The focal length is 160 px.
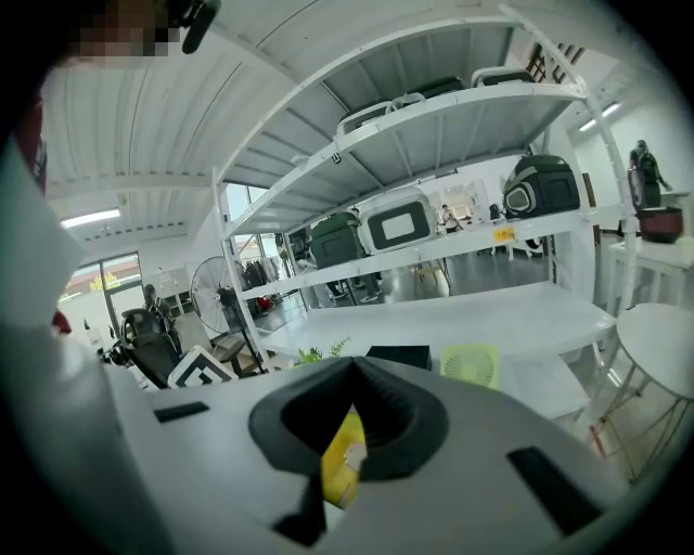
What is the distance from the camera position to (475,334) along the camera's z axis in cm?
55.1

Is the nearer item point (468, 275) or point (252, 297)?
point (252, 297)

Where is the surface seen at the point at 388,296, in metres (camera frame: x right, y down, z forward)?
(0.596, 0.356, 2.681)

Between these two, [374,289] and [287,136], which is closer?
[287,136]

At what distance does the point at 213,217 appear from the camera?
3355 millimetres

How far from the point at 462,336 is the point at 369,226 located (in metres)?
0.60

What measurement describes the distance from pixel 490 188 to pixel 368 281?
13.076 feet

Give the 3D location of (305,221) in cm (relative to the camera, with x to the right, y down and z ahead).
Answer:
(-40.0, -44.9, 129.8)

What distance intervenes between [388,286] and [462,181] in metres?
4.36

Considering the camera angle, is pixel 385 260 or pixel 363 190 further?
pixel 363 190

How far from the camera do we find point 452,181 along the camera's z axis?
448.8cm

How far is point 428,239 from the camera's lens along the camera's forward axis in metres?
0.60

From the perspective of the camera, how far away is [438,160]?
712mm

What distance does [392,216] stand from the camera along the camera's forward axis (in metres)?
0.63

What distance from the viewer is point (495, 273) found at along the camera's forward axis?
2.30 metres

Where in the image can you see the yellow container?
(344, 455)

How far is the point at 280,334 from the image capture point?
1.08 m

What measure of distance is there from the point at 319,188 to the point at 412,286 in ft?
8.19
